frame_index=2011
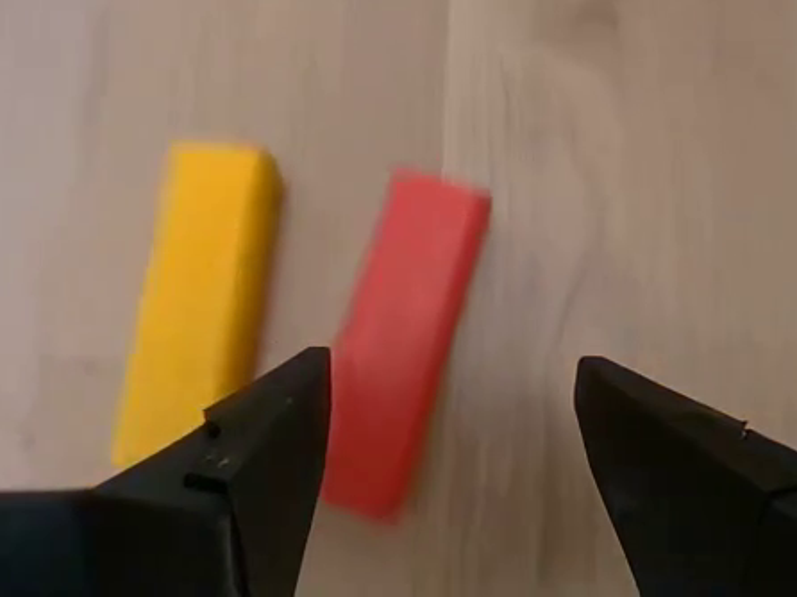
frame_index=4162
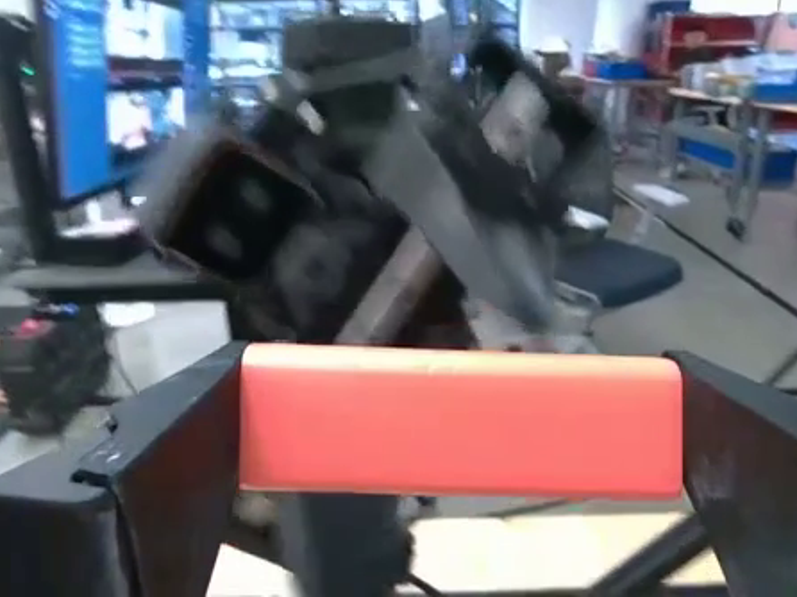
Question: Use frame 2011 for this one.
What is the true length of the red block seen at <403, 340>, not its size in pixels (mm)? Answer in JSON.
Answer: {"answer_mm": 76}

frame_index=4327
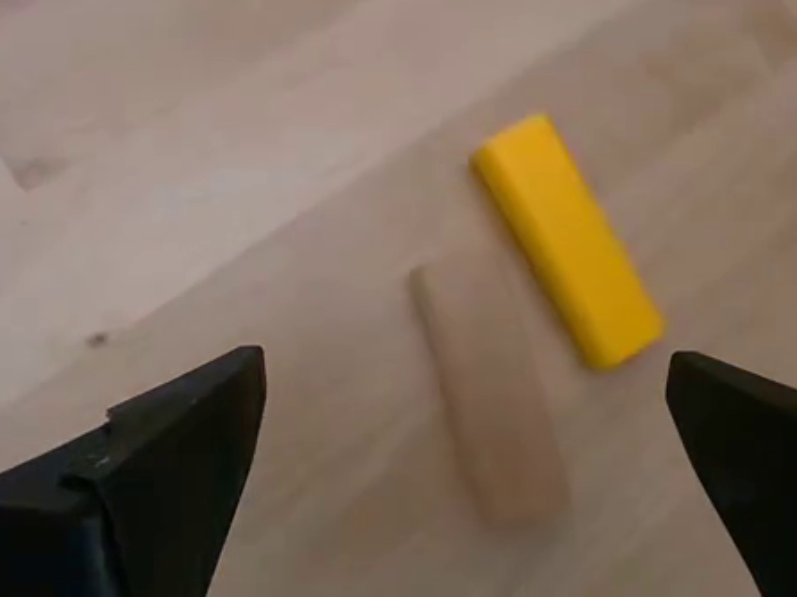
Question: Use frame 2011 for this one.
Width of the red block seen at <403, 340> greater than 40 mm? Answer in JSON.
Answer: {"answer": false}

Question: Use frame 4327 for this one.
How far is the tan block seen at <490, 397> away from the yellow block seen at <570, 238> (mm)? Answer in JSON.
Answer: {"answer_mm": 53}

